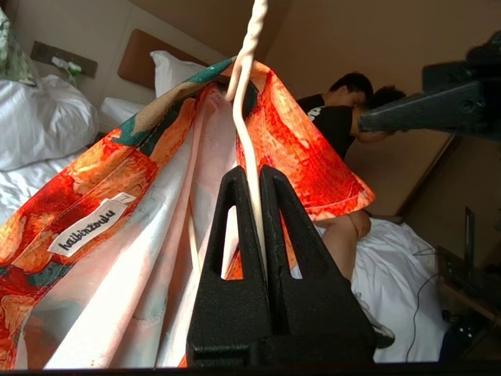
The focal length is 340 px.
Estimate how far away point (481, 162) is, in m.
3.668
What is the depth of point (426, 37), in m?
2.458
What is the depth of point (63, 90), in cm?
129.5
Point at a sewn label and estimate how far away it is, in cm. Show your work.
Pixel: (99, 221)
Opposite edges: (55, 253), (131, 195)
Size in pixels = sqrt((131 - 55)**2 + (253 - 195)**2) = 96 px
Actual size ~ 4.6 cm
Depth = focal length * actual size / size in pixels = 340 * 4.6 / 96 = 16.3 cm
